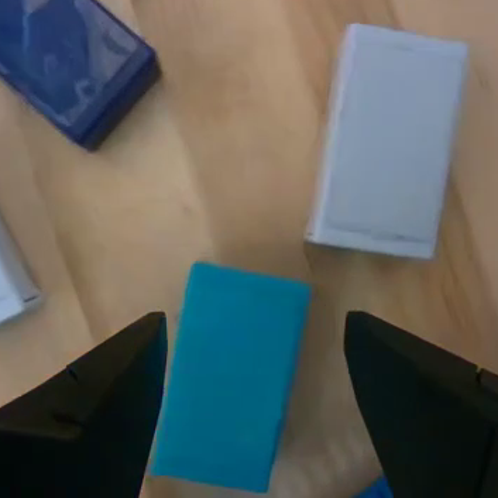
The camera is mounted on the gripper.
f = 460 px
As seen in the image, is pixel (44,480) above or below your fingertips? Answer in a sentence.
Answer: In the image, pixel (44,480) is below the fingertips.
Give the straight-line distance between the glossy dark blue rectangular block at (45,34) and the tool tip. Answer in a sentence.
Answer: The glossy dark blue rectangular block at (45,34) sits 9.8 cm from the gripper's fingertips.
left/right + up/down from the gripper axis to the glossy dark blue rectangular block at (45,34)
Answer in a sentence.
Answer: The in-plane displacement from the gripper axis to the glossy dark blue rectangular block at (45,34) amounts to 5.7 cm left and 6.8 cm up.
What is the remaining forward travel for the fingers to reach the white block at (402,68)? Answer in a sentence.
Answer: Projected onto the approach axis, the distance from the fingertips to the white block at (402,68) comes to 3.9 cm.
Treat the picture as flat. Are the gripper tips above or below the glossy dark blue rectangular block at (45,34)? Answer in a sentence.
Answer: In the picture, the gripper tips are below the glossy dark blue rectangular block at (45,34).
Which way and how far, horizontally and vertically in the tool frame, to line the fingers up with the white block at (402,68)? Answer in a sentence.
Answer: To line the gripper up with the white block at (402,68) in its own frame, it should move 4.1 cm right and 5.9 cm up.
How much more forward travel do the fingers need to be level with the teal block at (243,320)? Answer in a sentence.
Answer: The fingertips would draw level with the teal block at (243,320) after a forward move of 1.6 cm.
